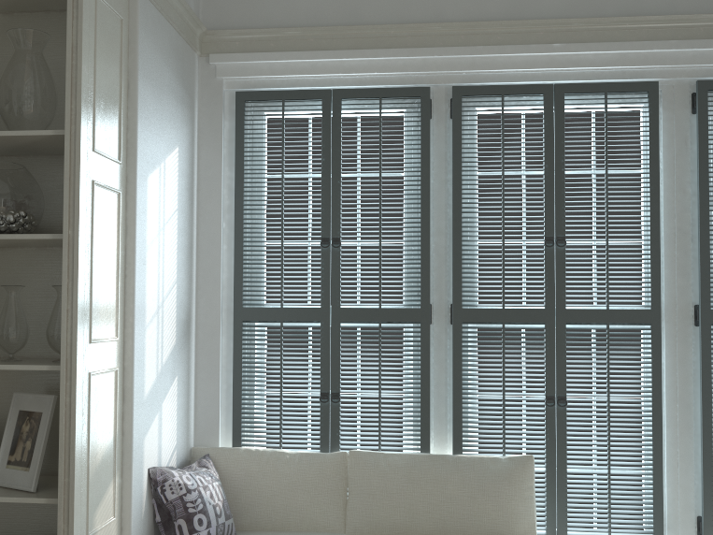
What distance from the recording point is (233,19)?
3.73 meters

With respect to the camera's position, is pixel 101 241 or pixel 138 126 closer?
pixel 101 241

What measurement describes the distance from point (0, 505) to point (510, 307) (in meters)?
2.16

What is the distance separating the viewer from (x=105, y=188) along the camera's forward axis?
2.71 m

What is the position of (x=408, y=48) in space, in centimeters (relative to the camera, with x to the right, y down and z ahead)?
(23, -95, 363)

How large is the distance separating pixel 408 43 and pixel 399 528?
2067mm

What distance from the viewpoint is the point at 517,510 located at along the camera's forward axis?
3366mm

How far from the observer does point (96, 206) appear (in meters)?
2.64

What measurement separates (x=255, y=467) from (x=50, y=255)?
1256 mm

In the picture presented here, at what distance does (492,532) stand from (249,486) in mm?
1016

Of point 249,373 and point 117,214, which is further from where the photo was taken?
point 249,373

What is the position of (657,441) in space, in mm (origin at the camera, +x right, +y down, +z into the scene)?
(1247, 723, 3470)

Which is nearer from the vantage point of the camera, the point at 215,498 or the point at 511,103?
the point at 215,498

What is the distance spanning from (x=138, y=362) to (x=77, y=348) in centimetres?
46

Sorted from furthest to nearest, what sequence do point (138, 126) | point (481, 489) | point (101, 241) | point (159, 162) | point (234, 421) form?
1. point (234, 421)
2. point (481, 489)
3. point (159, 162)
4. point (138, 126)
5. point (101, 241)

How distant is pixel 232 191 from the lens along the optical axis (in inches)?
147

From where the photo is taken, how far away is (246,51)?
12.2 ft

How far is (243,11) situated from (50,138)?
4.60 ft

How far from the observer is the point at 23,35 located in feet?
8.88

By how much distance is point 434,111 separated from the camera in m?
3.67

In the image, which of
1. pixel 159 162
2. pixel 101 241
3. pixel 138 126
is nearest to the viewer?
pixel 101 241

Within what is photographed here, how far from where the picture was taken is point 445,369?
3.61 meters

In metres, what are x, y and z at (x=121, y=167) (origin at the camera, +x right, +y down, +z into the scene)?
(-0.82, -0.34, 2.85)
